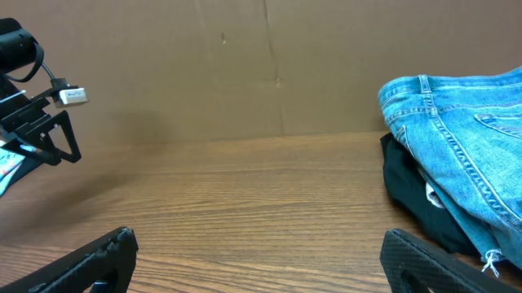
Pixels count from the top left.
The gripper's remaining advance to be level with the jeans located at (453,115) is 0.270 metres.
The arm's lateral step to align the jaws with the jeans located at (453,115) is 0.262 metres to the right.
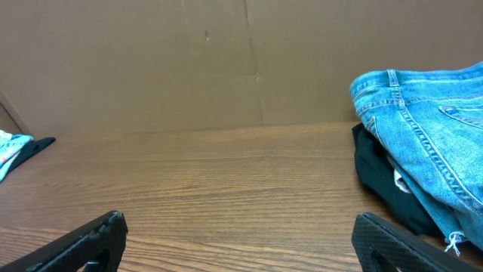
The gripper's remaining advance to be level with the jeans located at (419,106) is 0.268 metres.
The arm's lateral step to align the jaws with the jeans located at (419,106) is 0.261 metres to the right.
